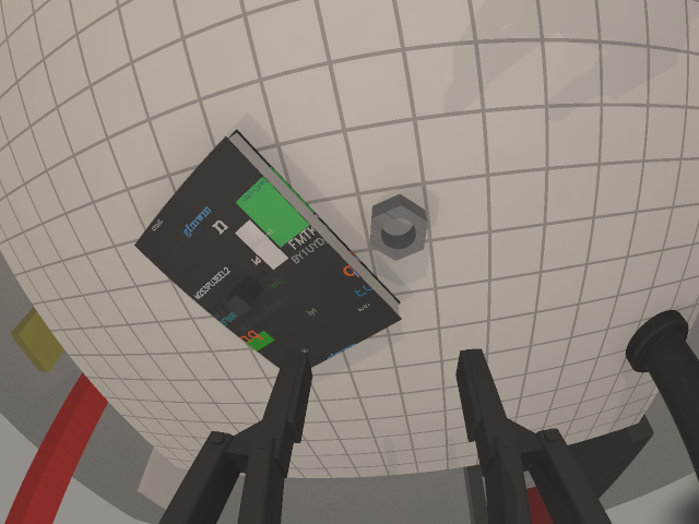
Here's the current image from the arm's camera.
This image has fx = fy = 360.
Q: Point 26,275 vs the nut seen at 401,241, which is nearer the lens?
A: the nut seen at 401,241
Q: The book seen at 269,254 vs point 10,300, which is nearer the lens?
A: the book seen at 269,254
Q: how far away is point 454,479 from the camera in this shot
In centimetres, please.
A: 197.1 cm
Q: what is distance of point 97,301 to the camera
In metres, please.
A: 0.340 m
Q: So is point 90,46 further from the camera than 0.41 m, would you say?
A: no
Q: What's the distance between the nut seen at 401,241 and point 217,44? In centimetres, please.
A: 19.3 cm
